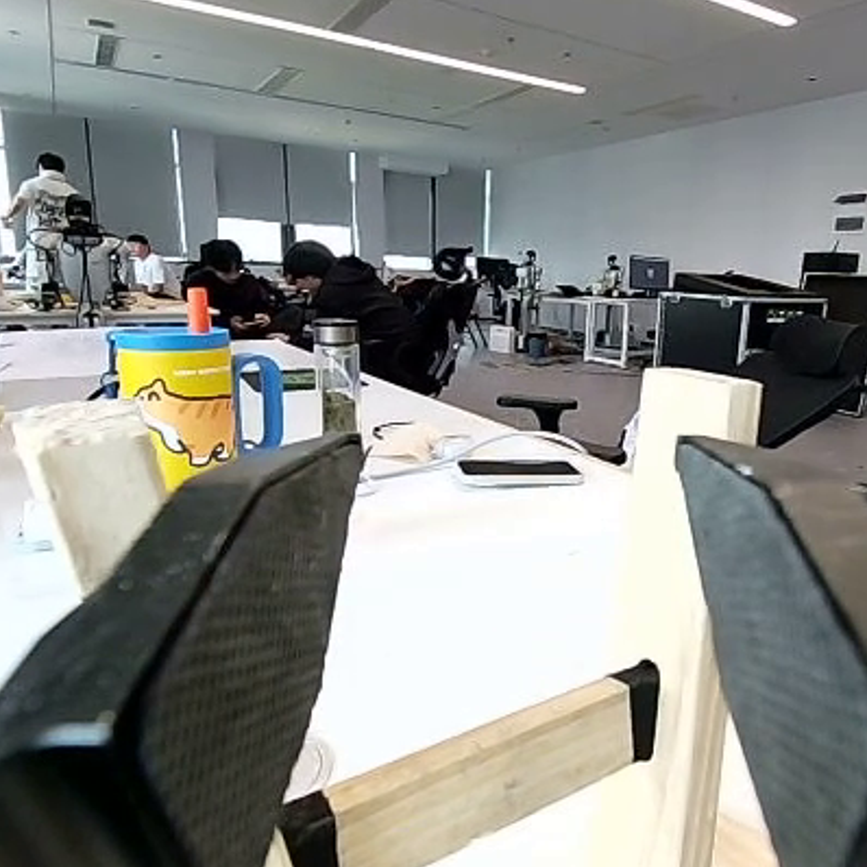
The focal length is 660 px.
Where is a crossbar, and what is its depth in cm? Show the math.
Location: (473, 780)
Edges: (461, 738), (498, 828)
Size in the image = sqrt((498 - 461)^2 + (828 - 738)^2) = 97 px
True size: about 2.6 cm
Depth = focal length * true size / size in the image = 660 * 2.6 / 97 = 17.7 cm
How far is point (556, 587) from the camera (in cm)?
55.3
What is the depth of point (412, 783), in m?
0.157
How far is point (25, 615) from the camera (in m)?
0.490
